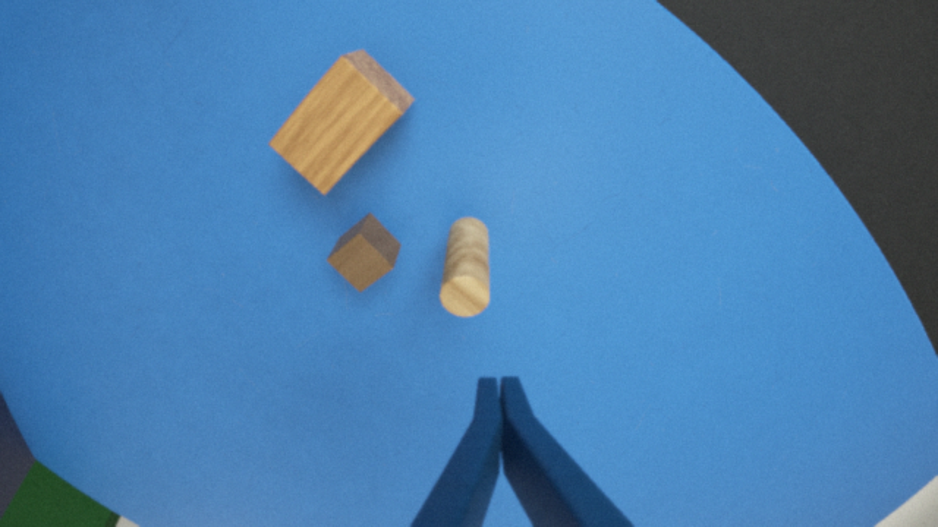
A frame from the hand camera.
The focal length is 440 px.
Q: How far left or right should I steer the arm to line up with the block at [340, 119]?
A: 6.3 cm left
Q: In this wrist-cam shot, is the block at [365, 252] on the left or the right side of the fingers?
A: left
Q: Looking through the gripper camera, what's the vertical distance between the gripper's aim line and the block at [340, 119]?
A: 8.8 cm up
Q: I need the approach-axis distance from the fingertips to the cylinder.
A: 7.6 cm
